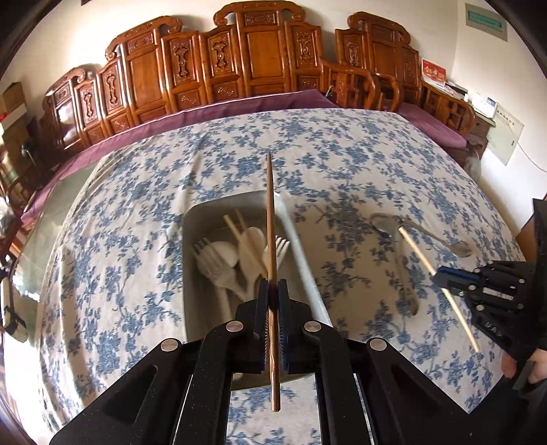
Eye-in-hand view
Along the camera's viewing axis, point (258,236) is 25.0 centimetres out.
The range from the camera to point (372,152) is 40.8 centimetres.
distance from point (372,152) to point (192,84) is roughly 106.7 centimetres
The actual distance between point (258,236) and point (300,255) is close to 6.2 centimetres.
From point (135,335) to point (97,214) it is 30.0 centimetres.
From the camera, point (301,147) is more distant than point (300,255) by 20.7 centimetres.
